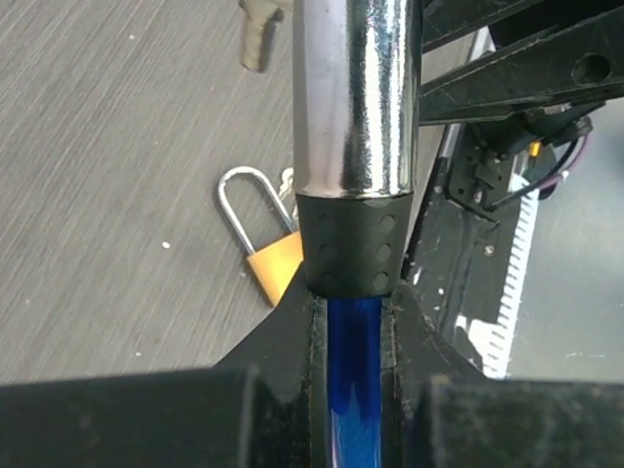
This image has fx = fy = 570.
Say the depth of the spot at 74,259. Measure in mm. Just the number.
415
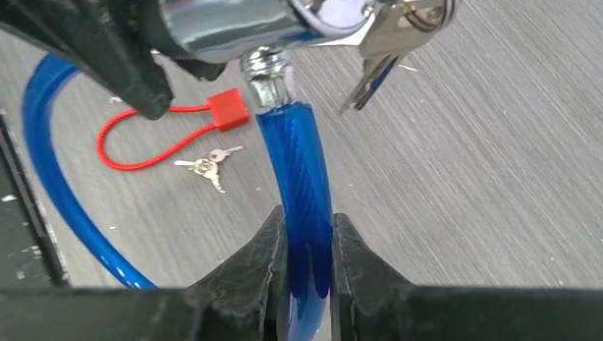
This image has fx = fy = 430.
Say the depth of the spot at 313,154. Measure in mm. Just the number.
110
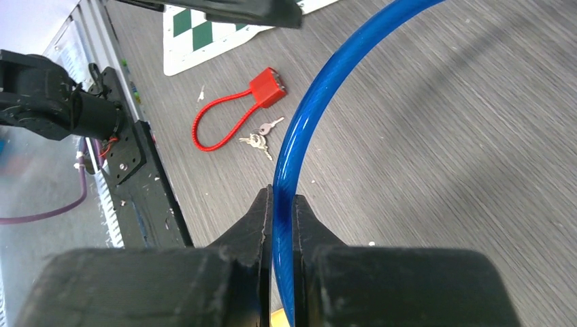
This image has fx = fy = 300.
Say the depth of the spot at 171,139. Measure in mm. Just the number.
402
